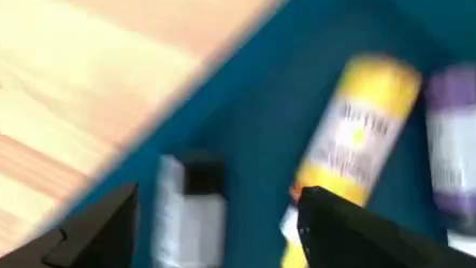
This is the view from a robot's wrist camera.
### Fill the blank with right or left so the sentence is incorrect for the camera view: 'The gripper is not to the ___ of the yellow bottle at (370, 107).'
left

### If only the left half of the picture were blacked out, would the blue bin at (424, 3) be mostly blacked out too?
no

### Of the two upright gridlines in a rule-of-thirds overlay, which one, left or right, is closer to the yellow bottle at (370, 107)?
right

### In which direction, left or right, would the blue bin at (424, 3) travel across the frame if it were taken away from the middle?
right

